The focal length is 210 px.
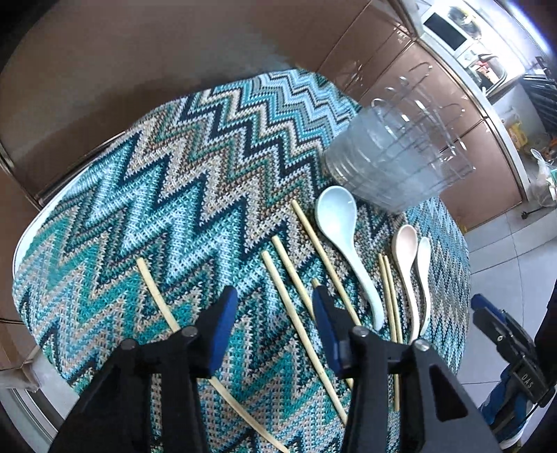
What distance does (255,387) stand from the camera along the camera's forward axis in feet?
0.408

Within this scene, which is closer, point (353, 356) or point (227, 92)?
point (353, 356)

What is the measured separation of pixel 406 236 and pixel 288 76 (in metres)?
0.312

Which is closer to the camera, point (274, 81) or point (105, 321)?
point (105, 321)

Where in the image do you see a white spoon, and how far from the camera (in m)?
(423,258), 0.241 m

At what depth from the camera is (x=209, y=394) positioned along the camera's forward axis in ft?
0.366

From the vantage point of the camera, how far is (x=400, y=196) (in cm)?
21.4

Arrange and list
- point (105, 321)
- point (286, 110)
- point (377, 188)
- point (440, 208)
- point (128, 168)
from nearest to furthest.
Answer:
point (105, 321)
point (128, 168)
point (377, 188)
point (286, 110)
point (440, 208)

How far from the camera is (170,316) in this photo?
0.394ft

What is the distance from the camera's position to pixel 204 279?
0.462 feet

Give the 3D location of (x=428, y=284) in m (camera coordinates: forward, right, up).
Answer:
(0.248, 0.224, -0.072)

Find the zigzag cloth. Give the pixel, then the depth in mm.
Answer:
[139, 195], 140 mm

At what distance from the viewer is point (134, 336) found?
4.19 inches

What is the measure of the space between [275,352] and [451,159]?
9.90 inches

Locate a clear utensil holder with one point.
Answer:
[393,164]

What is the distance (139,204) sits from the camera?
5.42 inches

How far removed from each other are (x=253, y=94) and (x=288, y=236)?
0.626ft

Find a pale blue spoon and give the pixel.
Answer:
[336, 216]

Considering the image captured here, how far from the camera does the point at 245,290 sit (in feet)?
0.491

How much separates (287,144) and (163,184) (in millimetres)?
140

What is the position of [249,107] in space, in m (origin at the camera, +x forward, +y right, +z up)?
(0.222, -0.031, 0.152)

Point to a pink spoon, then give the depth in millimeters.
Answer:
(406, 244), 224 millimeters
